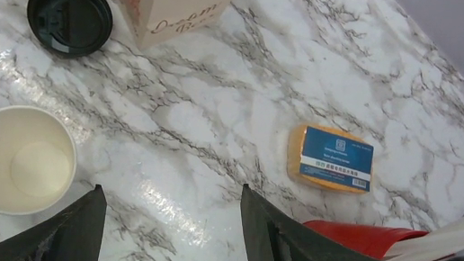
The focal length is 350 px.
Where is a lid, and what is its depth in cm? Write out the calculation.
Pixel: (69, 13)
Edge pixels: (28, 16), (111, 16)
Size in pixels = 111 - 28 = 83 px
Real size ≈ 9.1 cm
Depth = focal length · real size / size in pixels = 350 · 9.1 / 83 = 38.4 cm
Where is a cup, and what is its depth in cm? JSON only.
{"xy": [19, 150], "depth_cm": 38.2}
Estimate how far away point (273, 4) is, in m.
0.483
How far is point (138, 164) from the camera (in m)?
0.411
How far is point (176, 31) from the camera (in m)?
0.425
